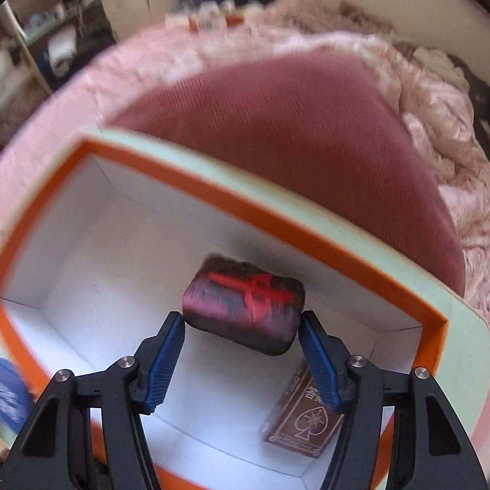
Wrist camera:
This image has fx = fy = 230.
Operator: What is the longest dimension of the blurred dark pouch at (244,308)? Answer in millimetres. A rough figure will do.
Robot: 54
Operator: How far away does the blurred dark pouch at (244,308) sit from the point where this was shot? Answer in millimetres. A rough figure will do.
Robot: 99
Operator: How far should the jaws open to grab the blurred dark pouch at (244,308)? Answer in millimetres. A rough figure will do.
Robot: 37
Operator: Work out how far the blurred dark pouch at (244,308) is from the box at (241,210). Answer in millimetres. A rough figure will do.
Robot: 47
